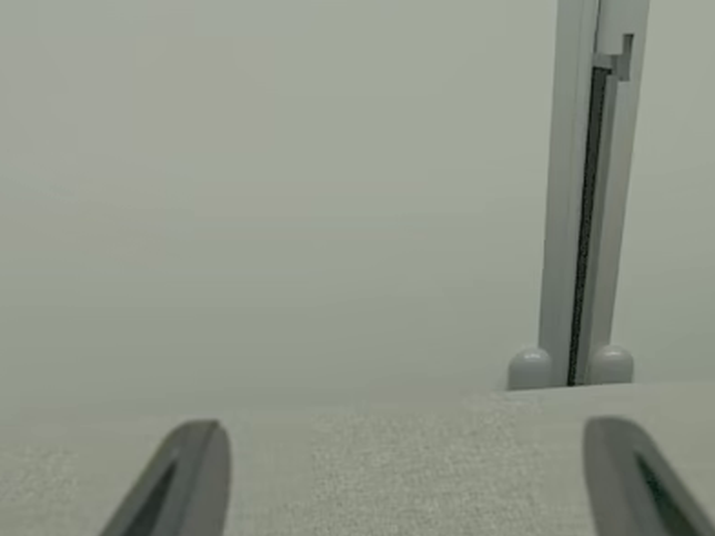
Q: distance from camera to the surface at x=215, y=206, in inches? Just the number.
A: 28.8
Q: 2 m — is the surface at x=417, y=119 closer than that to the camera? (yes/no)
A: Yes
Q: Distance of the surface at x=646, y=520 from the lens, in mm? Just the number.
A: 82
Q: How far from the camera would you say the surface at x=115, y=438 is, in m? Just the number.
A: 0.431
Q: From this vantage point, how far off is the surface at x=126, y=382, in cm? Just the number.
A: 78.3
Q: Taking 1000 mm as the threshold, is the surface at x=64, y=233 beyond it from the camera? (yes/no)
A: No
